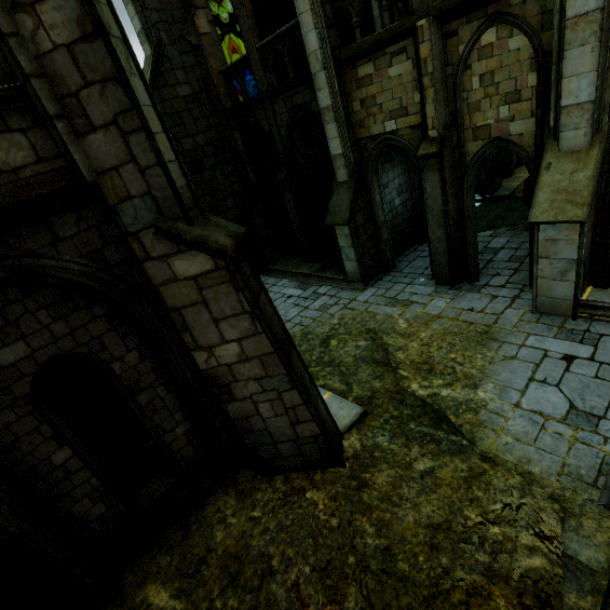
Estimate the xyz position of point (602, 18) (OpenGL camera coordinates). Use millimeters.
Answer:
(4836, 4639, -5826)

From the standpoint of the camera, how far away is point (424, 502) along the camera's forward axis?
511cm

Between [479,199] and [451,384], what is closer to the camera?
[451,384]

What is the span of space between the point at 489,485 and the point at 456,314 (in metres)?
5.00

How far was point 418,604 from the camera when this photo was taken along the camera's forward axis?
13.2ft

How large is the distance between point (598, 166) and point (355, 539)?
772 centimetres

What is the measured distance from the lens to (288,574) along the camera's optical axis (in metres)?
4.61

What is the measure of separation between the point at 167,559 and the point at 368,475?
341cm

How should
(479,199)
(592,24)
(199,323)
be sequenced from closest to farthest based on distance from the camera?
1. (199,323)
2. (592,24)
3. (479,199)

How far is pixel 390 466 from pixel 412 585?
176cm

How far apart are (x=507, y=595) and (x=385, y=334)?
19.9 ft

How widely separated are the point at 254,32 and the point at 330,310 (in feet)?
30.6

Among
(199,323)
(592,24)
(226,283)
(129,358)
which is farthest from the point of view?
(592,24)

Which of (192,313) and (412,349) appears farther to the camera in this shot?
(412,349)

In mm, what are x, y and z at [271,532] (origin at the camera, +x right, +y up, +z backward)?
(-517, -3490, -5186)

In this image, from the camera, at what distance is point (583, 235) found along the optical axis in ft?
22.8

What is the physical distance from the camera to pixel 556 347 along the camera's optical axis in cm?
734

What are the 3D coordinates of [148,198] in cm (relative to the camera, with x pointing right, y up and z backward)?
(-175, 119, -386)

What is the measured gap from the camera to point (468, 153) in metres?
8.71

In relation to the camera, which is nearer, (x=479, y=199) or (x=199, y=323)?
(x=199, y=323)

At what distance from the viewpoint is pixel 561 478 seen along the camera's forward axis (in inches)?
201

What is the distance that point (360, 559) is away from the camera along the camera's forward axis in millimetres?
4585

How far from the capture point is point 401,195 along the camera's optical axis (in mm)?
12977
